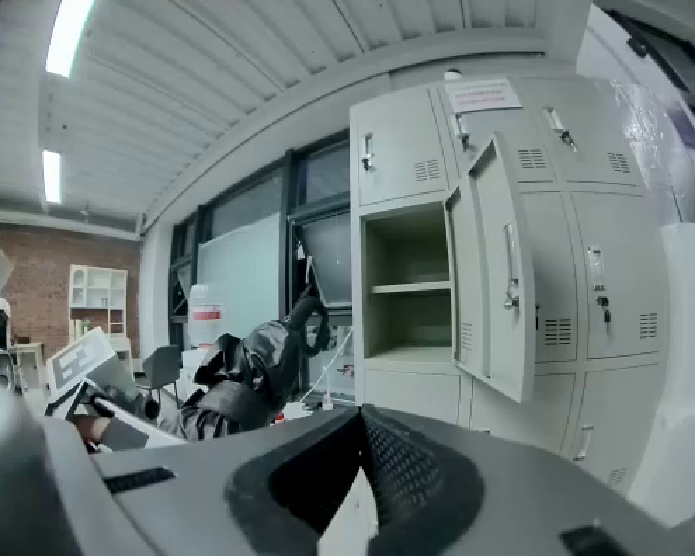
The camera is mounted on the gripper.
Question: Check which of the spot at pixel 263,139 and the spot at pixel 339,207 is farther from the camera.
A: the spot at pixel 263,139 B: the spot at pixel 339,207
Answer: A

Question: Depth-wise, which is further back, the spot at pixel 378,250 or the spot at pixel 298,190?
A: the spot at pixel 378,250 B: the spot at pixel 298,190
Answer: B

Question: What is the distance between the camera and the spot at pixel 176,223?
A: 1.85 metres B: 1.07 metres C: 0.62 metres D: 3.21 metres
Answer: D

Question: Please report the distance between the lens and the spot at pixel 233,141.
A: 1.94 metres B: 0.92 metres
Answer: A

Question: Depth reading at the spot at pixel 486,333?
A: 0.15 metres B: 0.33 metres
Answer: B

